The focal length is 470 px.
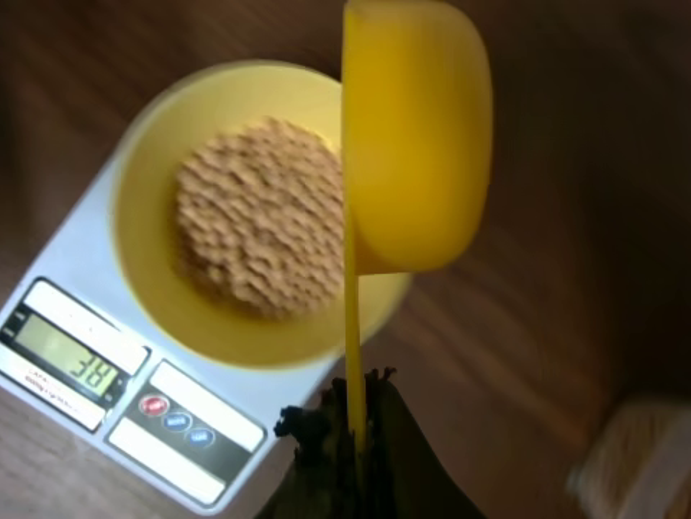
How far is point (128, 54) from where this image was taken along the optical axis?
0.252 metres

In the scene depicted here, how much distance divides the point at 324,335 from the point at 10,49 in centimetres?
22.6

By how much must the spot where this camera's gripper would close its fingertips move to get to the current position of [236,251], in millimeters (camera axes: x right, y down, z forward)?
(-51, -38, 124)

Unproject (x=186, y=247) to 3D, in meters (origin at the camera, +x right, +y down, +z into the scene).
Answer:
(-0.072, -0.006, 0.212)

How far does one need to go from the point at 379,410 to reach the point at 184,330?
12.8 centimetres

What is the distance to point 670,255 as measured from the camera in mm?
291

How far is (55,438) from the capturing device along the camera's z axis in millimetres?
254

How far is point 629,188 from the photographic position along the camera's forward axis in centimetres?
28.7

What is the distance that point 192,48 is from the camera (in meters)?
0.255

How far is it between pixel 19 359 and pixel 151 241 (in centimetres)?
11.0

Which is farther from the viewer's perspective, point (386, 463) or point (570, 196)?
point (570, 196)

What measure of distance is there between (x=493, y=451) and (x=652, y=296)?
0.459ft

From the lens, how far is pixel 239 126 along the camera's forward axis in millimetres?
208

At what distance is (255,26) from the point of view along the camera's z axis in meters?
0.259

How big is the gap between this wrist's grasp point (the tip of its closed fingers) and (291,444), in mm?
189

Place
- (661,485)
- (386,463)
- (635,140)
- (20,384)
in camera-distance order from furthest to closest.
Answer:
1. (635,140)
2. (20,384)
3. (661,485)
4. (386,463)

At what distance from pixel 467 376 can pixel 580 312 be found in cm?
8.2

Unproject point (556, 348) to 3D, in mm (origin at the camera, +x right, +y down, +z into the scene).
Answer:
(129, 54, 284)

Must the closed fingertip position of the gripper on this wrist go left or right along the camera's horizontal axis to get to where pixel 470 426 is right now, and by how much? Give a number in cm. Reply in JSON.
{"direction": "right", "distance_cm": 7.5}

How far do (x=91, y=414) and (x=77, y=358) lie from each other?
31mm

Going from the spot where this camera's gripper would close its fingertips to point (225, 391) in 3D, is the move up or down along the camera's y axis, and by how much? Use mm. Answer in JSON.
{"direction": "down", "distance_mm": 34}

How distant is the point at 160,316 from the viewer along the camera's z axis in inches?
7.14

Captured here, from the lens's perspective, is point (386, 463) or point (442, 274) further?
point (442, 274)

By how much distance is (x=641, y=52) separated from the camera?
286 mm

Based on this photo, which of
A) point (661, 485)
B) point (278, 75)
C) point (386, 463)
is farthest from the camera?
point (661, 485)

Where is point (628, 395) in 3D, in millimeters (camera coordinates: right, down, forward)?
(177, 85, 290)

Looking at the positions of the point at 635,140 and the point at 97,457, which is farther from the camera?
the point at 635,140
